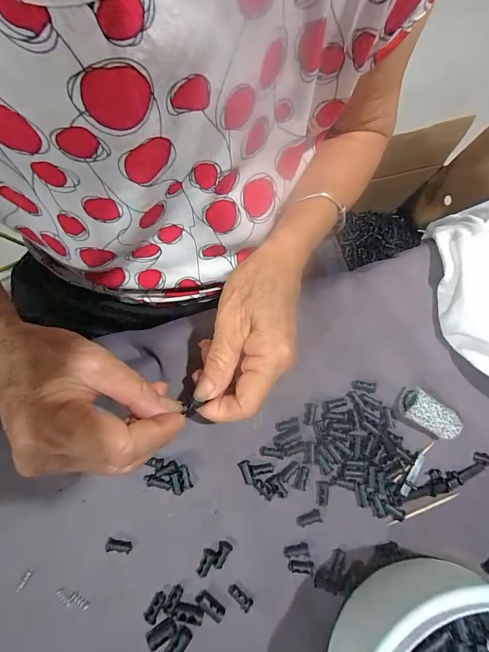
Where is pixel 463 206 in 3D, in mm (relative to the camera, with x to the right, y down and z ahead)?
(471, -258, 689)

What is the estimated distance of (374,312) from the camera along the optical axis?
0.279m

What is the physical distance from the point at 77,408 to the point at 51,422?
0.040 ft

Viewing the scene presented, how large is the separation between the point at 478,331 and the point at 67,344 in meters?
0.290

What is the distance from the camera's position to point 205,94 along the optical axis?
0.172 m

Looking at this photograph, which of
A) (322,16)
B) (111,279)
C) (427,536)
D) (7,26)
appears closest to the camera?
(7,26)

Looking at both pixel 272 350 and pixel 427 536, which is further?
pixel 427 536

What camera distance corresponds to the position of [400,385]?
0.264 m

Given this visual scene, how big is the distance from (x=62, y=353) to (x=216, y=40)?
172 mm

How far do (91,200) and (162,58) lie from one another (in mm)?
102

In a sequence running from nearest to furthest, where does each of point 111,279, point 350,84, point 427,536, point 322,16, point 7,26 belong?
point 7,26
point 322,16
point 350,84
point 427,536
point 111,279

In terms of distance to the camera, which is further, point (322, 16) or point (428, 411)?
point (428, 411)

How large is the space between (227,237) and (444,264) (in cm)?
19.1

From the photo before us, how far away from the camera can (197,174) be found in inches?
8.77

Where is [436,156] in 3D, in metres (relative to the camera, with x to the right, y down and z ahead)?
(0.429, -0.378, 0.714)

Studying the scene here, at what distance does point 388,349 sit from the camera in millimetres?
271

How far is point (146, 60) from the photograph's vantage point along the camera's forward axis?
146 millimetres

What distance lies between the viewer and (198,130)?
19.2cm

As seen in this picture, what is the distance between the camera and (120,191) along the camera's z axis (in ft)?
0.690

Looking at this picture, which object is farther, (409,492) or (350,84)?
(409,492)

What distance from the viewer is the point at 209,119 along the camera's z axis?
0.606 feet

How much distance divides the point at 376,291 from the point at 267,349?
5.69 inches

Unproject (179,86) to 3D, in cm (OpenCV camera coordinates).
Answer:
(-3.3, -12.3, 16.4)
